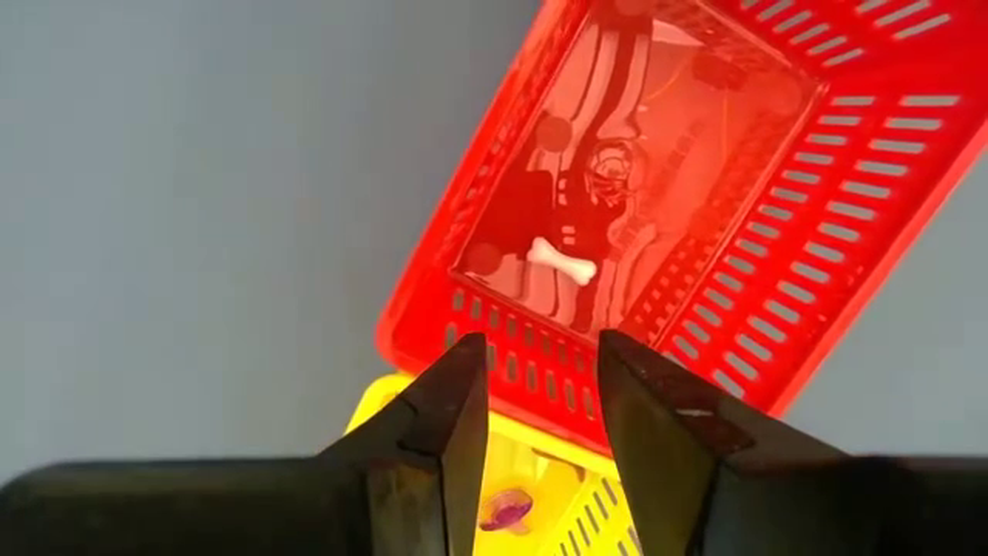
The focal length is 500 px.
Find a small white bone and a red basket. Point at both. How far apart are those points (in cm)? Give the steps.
Small white bone: pixel (575, 267), depth ~ 18.0 cm
Red basket: pixel (726, 149), depth ~ 17.7 cm
Offset in the image plane ~ 6.8 cm
Depth offset = 18.0 - 17.7 = 0.3 cm
Total distance = sqrt(offset in the image plane**2 + depth offset**2) = sqrt(6.8**2 + 0.3**2) = 6.8 cm
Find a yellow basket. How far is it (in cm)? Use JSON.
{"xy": [575, 524], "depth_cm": 20.4}
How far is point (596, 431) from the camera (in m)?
0.148
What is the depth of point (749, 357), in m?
0.157
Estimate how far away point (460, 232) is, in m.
0.173
